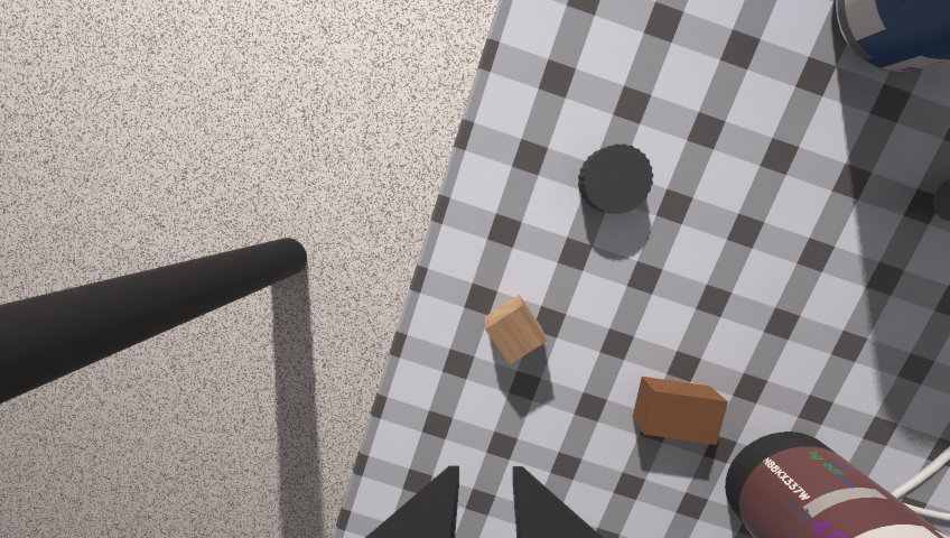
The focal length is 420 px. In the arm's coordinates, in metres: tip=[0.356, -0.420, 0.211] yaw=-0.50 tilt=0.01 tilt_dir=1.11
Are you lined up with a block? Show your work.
Block: at (514, 330)
Spot straight below the gripper: (486, 327)
Offset right in the image ≈ 0.015 m
Offset up in the image ≈ 0.007 m
Image right, in the arm's axes = (cos(yaw), sin(yaw)) = (cos(-0.50), sin(-0.50)) = (0.878, -0.479)
Image up, in the arm's axes = (-sin(yaw), cos(yaw)) = (0.479, 0.878)
Move = offset right × image right + offset up × image up = 0.015 × (0.878, -0.479) + 0.007 × (0.479, 0.878) = (0.017, -0.001) m
Target = tip + move = (0.356, -0.420) + (0.017, -0.001) = (0.373, -0.421) m
Length of the move = √(0.017² + (-0.001)²) = 0.017 m
Lined up (within 0.02 m)? 0.017 < 0.02, so yes
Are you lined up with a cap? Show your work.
Cap: at (615, 178)
Spot straight below the gripper: (486, 327)
Offset right in the image ≈ 0.065 m
Offset up in the image ≈ 0.083 m
Image right, in the arm's axes = (cos(yaw), sin(yaw)) = (cos(-0.50), sin(-0.50)) = (0.878, -0.479)
Image up, in the arm's axes = (-sin(yaw), cos(yaw)) = (0.479, 0.878)
Move = offset right × image right + offset up × image up = 0.065 × (0.878, -0.479) + 0.083 × (0.479, 0.878) = (0.097, 0.042) m
Target = tip + move = (0.356, -0.420) + (0.097, 0.042) = (0.453, -0.378) m
Length of the move = √(0.097² + 0.042²) = 0.106 m
Lined up (within 0.02 m)? 0.106 ≥ 0.02, so no
